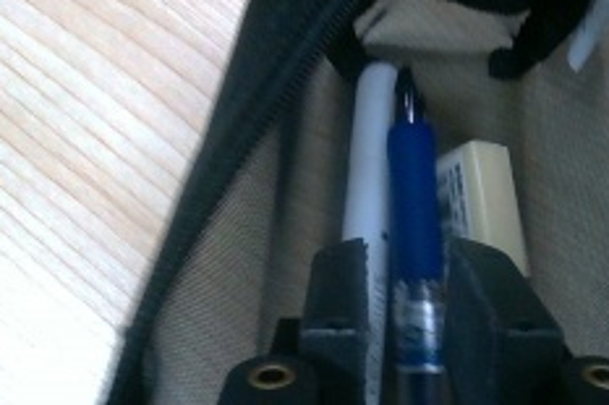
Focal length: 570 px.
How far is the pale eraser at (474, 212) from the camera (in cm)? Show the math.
Actual size ~ 1.5 cm
Endpoints: (446, 218), (515, 205)
Size in the image = sqrt((515 - 446)**2 + (218 - 205)**2) = 70 px
Distance = focal length * actual size / size in the image = 570 * 1.5 / 70 = 12.2 cm
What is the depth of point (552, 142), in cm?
15.5
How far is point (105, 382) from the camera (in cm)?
14.1
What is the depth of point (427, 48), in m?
0.157
